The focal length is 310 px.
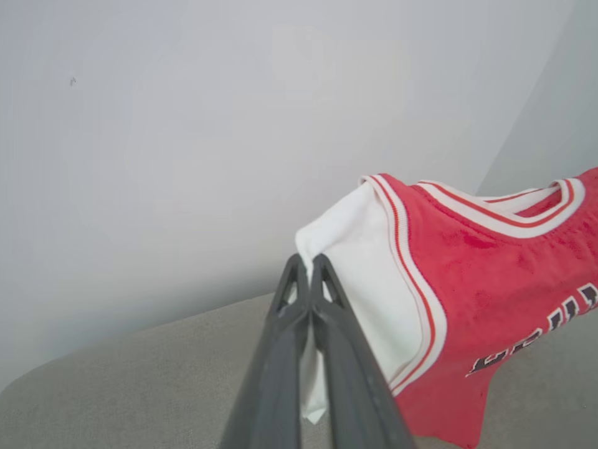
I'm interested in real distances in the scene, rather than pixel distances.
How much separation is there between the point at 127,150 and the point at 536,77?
672mm

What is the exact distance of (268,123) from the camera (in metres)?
0.43

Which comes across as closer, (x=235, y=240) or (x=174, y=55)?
(x=174, y=55)

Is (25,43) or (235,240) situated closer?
(25,43)

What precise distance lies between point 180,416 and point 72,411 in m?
0.14

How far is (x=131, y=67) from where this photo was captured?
345mm

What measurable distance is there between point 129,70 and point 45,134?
0.442 feet

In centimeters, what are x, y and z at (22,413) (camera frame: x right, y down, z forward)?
(-36.0, 24.6, 39.6)

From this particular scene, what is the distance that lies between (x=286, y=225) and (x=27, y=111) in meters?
0.39

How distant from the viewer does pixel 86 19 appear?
306mm

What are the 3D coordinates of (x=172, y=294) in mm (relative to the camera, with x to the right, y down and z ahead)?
(-248, 138, 615)

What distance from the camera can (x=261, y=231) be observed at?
567 millimetres

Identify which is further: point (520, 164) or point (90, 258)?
point (520, 164)

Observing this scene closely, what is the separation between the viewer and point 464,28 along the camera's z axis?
0.41 meters

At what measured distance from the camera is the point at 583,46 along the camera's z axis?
1.601 feet

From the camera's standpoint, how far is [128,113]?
1.236 ft

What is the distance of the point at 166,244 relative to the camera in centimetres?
53.1
